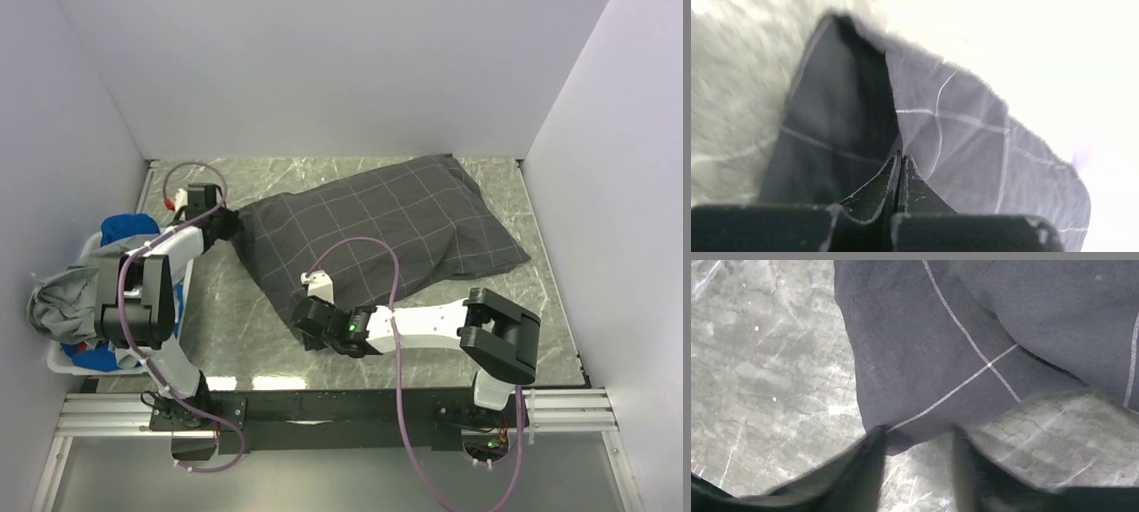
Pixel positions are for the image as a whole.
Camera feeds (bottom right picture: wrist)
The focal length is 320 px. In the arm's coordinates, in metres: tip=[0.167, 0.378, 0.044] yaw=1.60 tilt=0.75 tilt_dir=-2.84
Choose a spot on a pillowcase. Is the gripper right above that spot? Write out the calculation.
Pillowcase: pixel (988, 283)
Where the gripper would land: (924, 429)
Error right in the picture ~ 0.032 m
Error up in the picture ~ 0.065 m
Picture right, in the arm's axes = (cos(yaw), sin(yaw)) = (cos(1.60), sin(1.60)) = (-0.029, 1.000)
Picture up, in the arm's axes = (-sin(yaw), cos(yaw)) = (-1.000, -0.029)
Move = error right * picture right + error up * picture up = 0.032 * (-0.029, 1.000) + 0.065 * (-1.000, -0.029) = (-0.066, 0.030) m
New position = tip + move = (0.167, 0.378) + (-0.066, 0.030) = (0.101, 0.408) m
Length of the move = sqrt((-0.066)**2 + 0.030**2) = 0.072 m
Lined up (within 0.02 m)? 0.072 >= 0.02, so no
